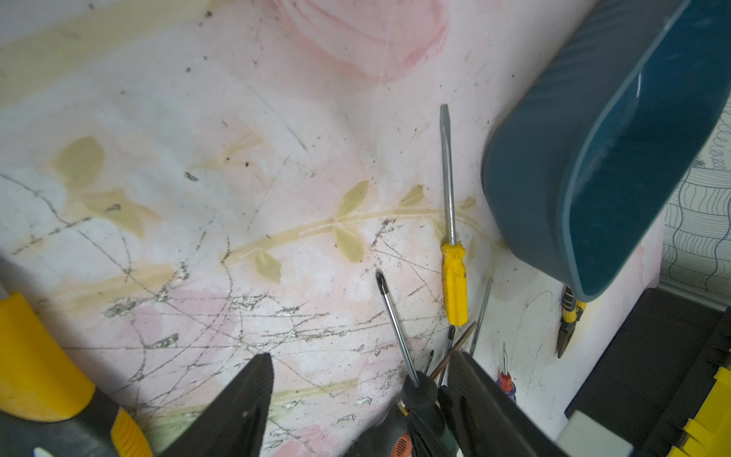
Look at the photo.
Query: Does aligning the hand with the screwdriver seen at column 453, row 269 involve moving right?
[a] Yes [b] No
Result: a
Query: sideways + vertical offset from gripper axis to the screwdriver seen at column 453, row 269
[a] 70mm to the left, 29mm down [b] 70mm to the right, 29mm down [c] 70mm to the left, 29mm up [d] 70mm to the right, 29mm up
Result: b
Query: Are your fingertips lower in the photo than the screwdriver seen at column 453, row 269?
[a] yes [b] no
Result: a
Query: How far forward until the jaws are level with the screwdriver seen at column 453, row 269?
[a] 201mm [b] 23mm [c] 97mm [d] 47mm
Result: c
